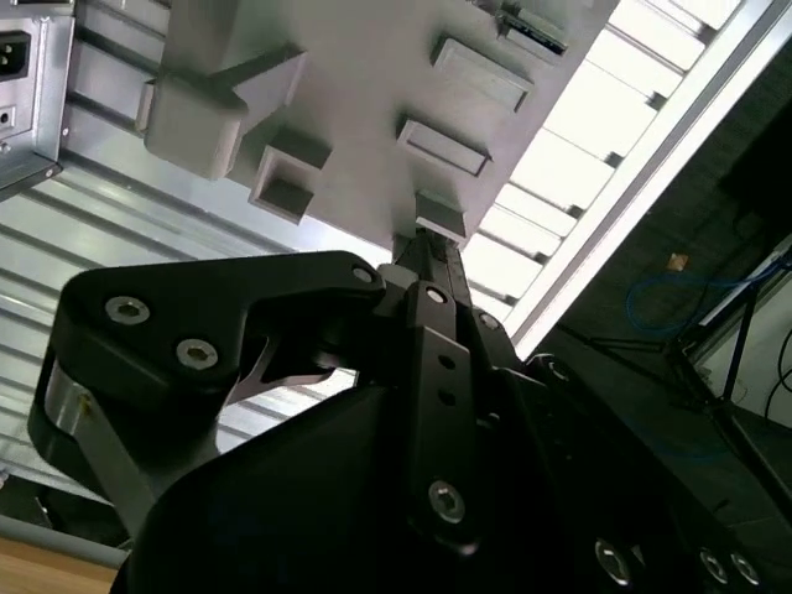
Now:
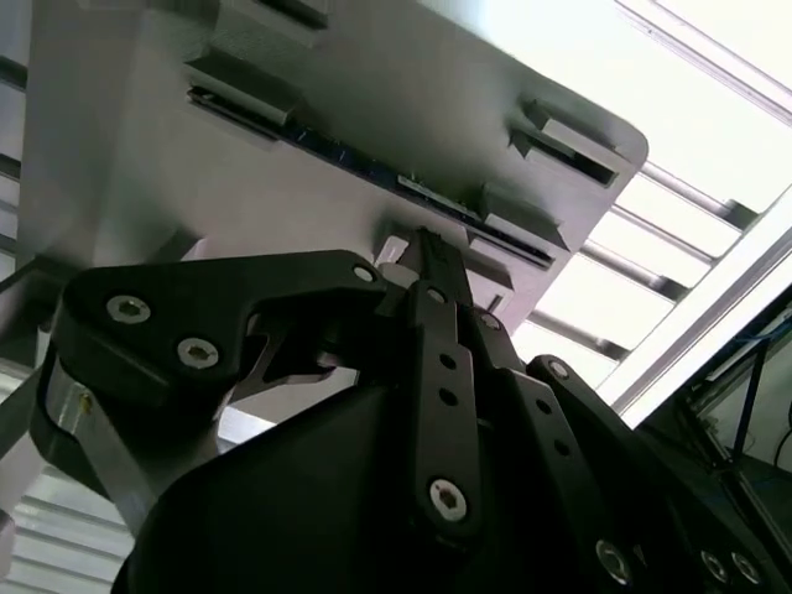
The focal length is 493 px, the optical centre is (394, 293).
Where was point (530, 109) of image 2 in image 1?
out of view
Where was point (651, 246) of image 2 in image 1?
[636, 62]
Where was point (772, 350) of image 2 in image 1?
[762, 297]
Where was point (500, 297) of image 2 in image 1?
[524, 96]
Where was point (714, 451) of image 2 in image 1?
[707, 392]
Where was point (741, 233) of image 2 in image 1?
[703, 48]
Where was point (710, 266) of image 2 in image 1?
[681, 79]
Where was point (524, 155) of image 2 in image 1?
out of view
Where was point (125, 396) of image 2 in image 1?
on the gripper
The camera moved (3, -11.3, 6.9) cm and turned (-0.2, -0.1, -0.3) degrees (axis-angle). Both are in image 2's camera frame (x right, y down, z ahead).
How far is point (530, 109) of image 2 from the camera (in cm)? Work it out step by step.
Match in image 1: out of view, so can't triangulate
Estimated depth: about 17.3 cm
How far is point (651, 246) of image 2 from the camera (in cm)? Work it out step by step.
Match in image 1: (636, 62)
Lens distortion: small
Corrected for the turn = (636, 62) rotated by (0.2, 0.1, 0.3) degrees = (639, 61)
Parallax in y = 61 - 246 = -185 px
Pixels from centre = 61 - 293 = -232 px
Depth = (focal length * move down - pixels from centre * move ahead) / parallax = (493 * (-11.3) - (-232) * 6.9) / (-185) = (-5570.9 - (-1600.8)) / (-185) = -3970.1 / (-185) = 21.5 cm
